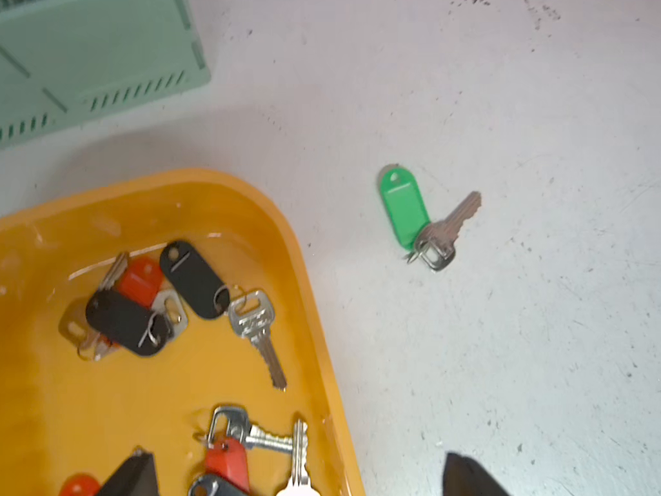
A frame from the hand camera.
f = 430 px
Carrying the green tag @ (399, 188) to the black key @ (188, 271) means a horizontal move to the left in the frame.
For the black key versus the red tag @ (227, 455) in the camera frame, the vertical direction is up.
The side of the image the red tag @ (227, 455) must move toward to reach the green tag @ (399, 188) is the right.
Vertical direction in the photo, the green tag @ (399, 188) to the black key: down.
